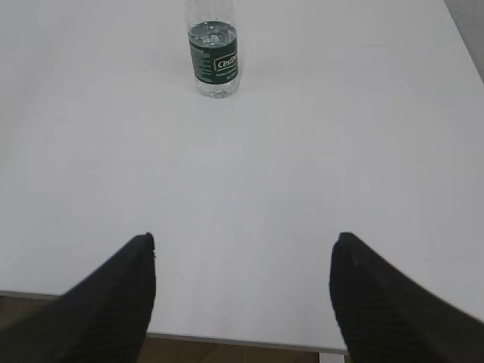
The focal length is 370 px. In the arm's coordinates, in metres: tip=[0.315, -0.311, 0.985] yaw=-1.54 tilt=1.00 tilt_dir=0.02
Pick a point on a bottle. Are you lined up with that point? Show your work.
Bottle: at (213, 57)
Where the gripper would land if it went straight down: (232, 347)
Error right in the image ≈ -0.021 m
Error up in the image ≈ 0.311 m
Image right, in the arm's axes = (cos(yaw), sin(yaw)) = (cos(-1.54), sin(-1.54)) = (0.031, -1.000)
Image up, in the arm's axes = (-sin(yaw), cos(yaw)) = (1.000, 0.031)
Move = error right × image right + error up × image up = -0.021 × (0.031, -1.000) + 0.311 × (1.000, 0.031) = (0.310, 0.031) m
New position = tip + move = (0.315, -0.311) + (0.310, 0.031) = (0.625, -0.280) m
Distance to move = √(0.310² + 0.031²) = 0.312 m
Lined up (within 0.02 m)? 0.312 ≥ 0.02, so no
